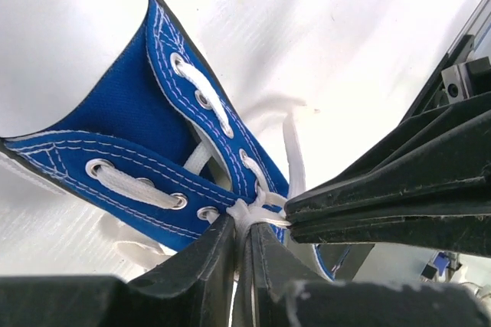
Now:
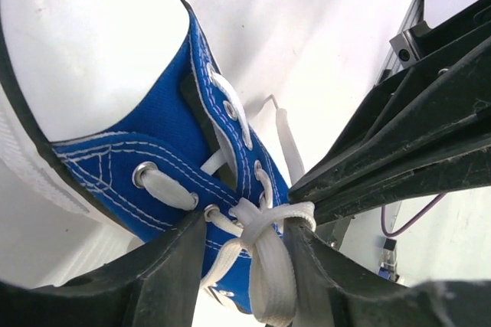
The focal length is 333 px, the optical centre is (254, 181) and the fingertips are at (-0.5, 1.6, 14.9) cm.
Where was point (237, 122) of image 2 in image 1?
[211, 112]
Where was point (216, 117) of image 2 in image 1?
[182, 108]
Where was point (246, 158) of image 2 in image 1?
[228, 146]
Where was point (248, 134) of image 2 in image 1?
[226, 122]
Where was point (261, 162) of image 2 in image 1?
[246, 151]
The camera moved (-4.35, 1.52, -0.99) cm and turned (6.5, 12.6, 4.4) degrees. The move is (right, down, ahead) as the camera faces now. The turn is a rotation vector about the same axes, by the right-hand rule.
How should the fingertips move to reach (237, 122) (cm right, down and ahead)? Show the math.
Same point in image 1: (211, 112)
Lens distortion: small
With the camera's turn undone = (211, 112) rotated by (-6.5, -12.6, -4.4) degrees = (130, 155)
Parallax in x = 130 - 237 = -107 px
Pixels from centre = 130 - 254 = -124 px
Depth = (focal length * move right - pixels from centre * move ahead) / parallax = (333 * (-4.35) - (-124) * (-0.99)) / (-107) = (-1448.55 - 122.76) / (-107) = -1571.31 / (-107) = 14.7 cm
Right of the camera = (x - centre x) * depth / focal length = (237 - 254) * 14.7 / 333 = -0.8 cm
Down from the camera = (y - centre y) * depth / focal length = (122 - 181) * 14.7 / 333 = -2.6 cm
From the fingertips = (right, down, depth) - fingertips = (-0.8, -2.6, 14.7) - (-0.5, 1.6, 14.9) = (-0.3, -4.2, -0.2) cm
Is that point where the fingertips would close? no
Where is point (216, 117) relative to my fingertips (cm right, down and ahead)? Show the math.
Same point in image 1: (182, 108)
Lens distortion: small
With the camera's turn undone = (182, 108) rotated by (-6.5, -12.6, -4.4) degrees = (98, 152)
Parallax in x = 98 - 216 = -118 px
Pixels from centre = 98 - 254 = -156 px
Depth = (focal length * move right - pixels from centre * move ahead) / parallax = (333 * (-4.35) - (-156) * (-0.99)) / (-118) = (-1448.55 - 154.44) / (-118) = -1602.99 / (-118) = 13.6 cm
Right of the camera = (x - centre x) * depth / focal length = (216 - 254) * 13.6 / 333 = -1.6 cm
Down from the camera = (y - centre y) * depth / focal length = (117 - 181) * 13.6 / 333 = -2.6 cm
From the fingertips = (right, down, depth) - fingertips = (-1.6, -2.6, 13.6) - (-0.5, 1.6, 14.9) = (-1.1, -4.2, -1.3) cm
Is that point where the fingertips would close? no
